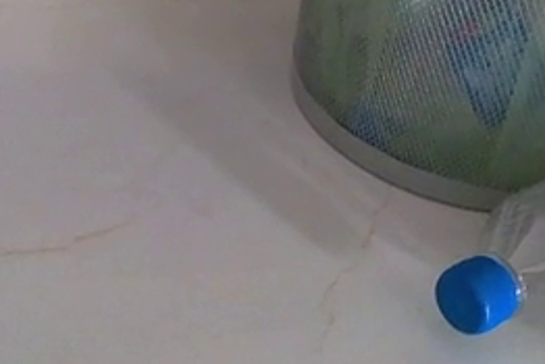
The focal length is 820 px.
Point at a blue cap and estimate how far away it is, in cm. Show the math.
Position in the image: (477, 296)
Endpoints: (442, 313), (514, 276)
Span in pixels = sqrt((514 - 442)^2 + (313 - 276)^2) = 81 px
True span ≈ 3.4 cm
Distance = focal length * true span / span in pixels = 820 * 3.4 / 81 = 34.4 cm
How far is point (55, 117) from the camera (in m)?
0.452
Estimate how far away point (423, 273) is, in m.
0.395
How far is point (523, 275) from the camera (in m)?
0.355
